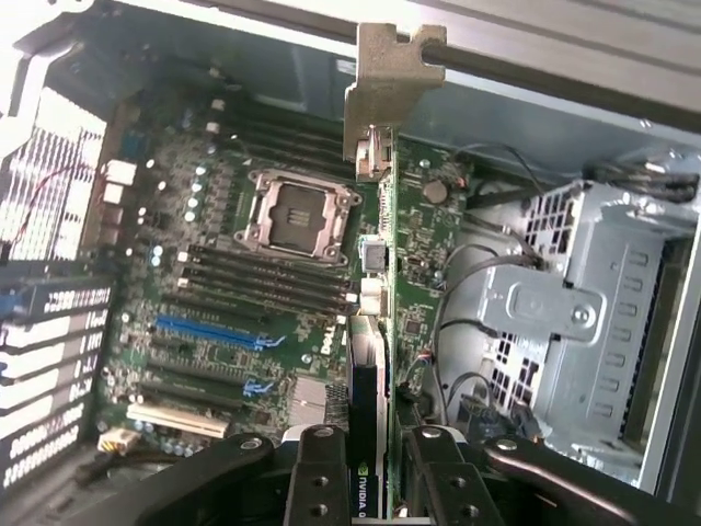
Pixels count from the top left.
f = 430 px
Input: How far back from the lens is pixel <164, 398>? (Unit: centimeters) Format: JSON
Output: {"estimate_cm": 38.3}
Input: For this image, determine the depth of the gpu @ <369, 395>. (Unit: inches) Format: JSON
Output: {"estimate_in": 5.0}
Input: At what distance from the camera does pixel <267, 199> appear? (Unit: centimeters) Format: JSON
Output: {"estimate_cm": 38.0}
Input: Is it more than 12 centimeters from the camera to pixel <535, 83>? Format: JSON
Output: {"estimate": true}
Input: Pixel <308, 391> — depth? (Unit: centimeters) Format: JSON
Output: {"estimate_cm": 38.0}
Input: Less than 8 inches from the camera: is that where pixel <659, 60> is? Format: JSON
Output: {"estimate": false}
